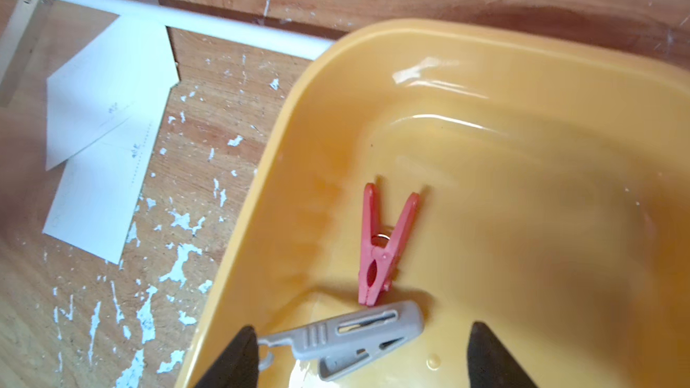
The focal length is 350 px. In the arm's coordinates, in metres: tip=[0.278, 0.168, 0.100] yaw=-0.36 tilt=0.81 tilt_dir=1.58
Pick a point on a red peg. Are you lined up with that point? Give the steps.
Red peg: at (382, 245)
Spot straight below the gripper: (426, 303)
Gap right in the image ≈ -0.021 m
Gap up in the image ≈ 0.025 m
Image right, in the arm's axes = (cos(yaw), sin(yaw)) = (cos(-0.36), sin(-0.36)) = (0.936, -0.352)
Image up, in the arm's axes = (-sin(yaw), cos(yaw)) = (0.352, 0.936)
Move = gap right × image right + gap up × image up = -0.021 × (0.936, -0.352) + 0.025 × (0.352, 0.936) = (-0.011, 0.031) m
New position = tip + move = (0.278, 0.168) + (-0.011, 0.031) = (0.267, 0.199) m
Distance to move = √((-0.011)² + 0.031²) = 0.033 m
Lined up (within 0.02 m)? 0.033 ≥ 0.02, so no
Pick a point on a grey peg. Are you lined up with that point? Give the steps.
Grey peg: at (352, 338)
Spot straight below the gripper: (426, 303)
Gap right in the image ≈ -0.028 m
Gap up in the image ≈ -0.012 m
Image right, in the arm's axes = (cos(yaw), sin(yaw)) = (cos(-0.36), sin(-0.36)) = (0.936, -0.352)
Image up, in the arm's axes = (-sin(yaw), cos(yaw)) = (0.352, 0.936)
Move = gap right × image right + gap up × image up = -0.028 × (0.936, -0.352) + (-0.012) × (0.352, 0.936) = (-0.030, -0.001) m
New position = tip + move = (0.278, 0.168) + (-0.030, -0.001) = (0.248, 0.167) m
Distance to move = √((-0.030)² + (-0.001)²) = 0.030 m
Lined up (within 0.02 m)? 0.030 ≥ 0.02, so no
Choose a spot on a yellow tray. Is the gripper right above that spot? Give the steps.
Yellow tray: at (417, 39)
Spot straight below the gripper: (426, 303)
Gap right in the image ≈ 0.012 m (measured parallel to the ground, though from here the point appears left of the landing spot)
Gap up in the image ≈ 0.096 m
Image right, in the arm's axes = (cos(yaw), sin(yaw)) = (cos(-0.36), sin(-0.36)) = (0.936, -0.352)
Image up, in the arm's axes = (-sin(yaw), cos(yaw)) = (0.352, 0.936)
Move = gap right × image right + gap up × image up = 0.012 × (0.936, -0.352) + 0.096 × (0.352, 0.936) = (0.045, 0.086) m
New position = tip + move = (0.278, 0.168) + (0.045, 0.086) = (0.323, 0.254) m
Distance to move = √(0.045² + 0.086²) = 0.097 m
Lined up (within 0.02 m)? 0.097 ≥ 0.02, so no
